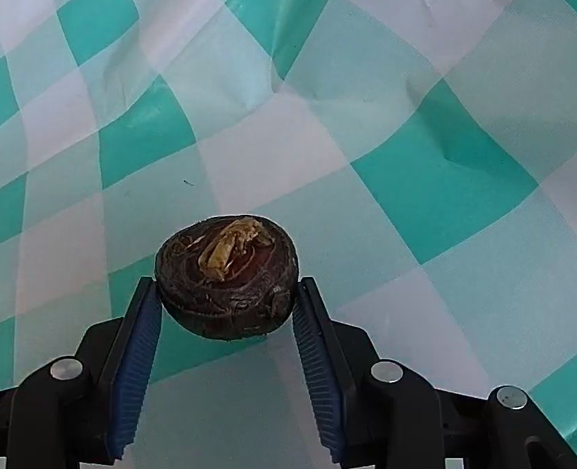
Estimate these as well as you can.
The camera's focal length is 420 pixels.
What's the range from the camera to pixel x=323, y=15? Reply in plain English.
Maybe 16.1 centimetres.
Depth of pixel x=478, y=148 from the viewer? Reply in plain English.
Depth: 14.7 centimetres.
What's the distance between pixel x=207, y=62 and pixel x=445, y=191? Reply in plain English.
Estimated: 13.9 centimetres.
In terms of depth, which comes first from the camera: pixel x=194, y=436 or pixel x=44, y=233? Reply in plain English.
Pixel x=194, y=436 is in front.
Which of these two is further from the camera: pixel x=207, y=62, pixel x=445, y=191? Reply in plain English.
Pixel x=207, y=62 is farther.
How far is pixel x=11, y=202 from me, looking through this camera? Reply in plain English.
It's 22.6 centimetres away.
